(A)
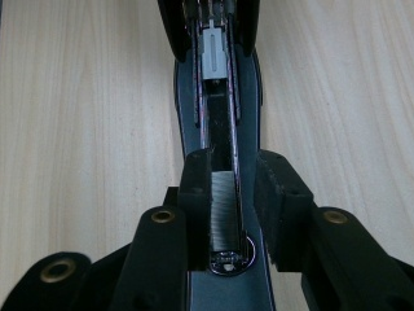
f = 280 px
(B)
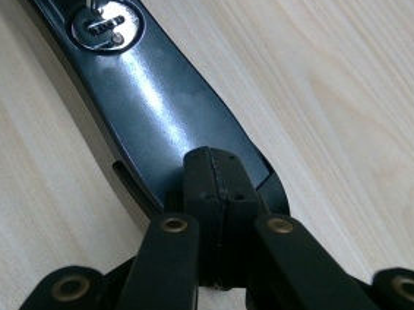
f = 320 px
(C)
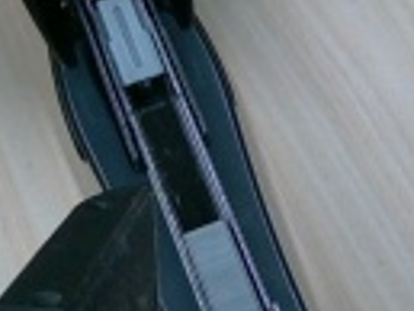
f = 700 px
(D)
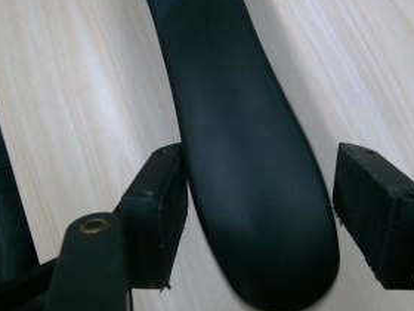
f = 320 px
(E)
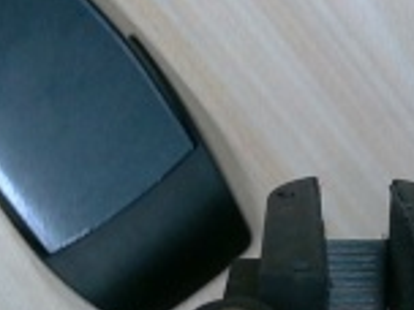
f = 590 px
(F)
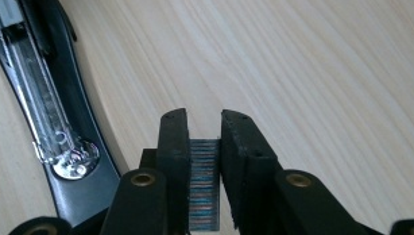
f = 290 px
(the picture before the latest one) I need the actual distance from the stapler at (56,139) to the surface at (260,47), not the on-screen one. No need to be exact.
That's roughly 6 cm.
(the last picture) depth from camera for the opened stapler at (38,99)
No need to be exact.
It's 16 cm away.
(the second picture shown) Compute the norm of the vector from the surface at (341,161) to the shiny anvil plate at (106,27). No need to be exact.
Roughly 12 cm in a straight line.
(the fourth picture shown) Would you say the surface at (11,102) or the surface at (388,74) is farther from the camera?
That's the surface at (11,102).
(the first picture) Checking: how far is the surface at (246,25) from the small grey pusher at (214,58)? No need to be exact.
I get 2 cm.
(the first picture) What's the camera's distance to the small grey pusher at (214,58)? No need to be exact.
I'd say 14 cm.
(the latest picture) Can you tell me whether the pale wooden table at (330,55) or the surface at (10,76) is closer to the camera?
The surface at (10,76), I think.
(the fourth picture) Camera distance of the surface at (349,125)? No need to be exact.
17 cm from the camera.
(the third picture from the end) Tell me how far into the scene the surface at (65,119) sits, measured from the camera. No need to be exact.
20 cm, roughly.
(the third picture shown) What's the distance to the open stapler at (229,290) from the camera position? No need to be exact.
Looks like 17 cm.
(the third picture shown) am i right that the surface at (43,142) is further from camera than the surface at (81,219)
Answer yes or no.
yes
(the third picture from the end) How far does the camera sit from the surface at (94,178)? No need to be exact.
19 cm from the camera.
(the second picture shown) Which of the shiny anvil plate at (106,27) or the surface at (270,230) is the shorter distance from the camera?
Pretty sure it's the surface at (270,230).
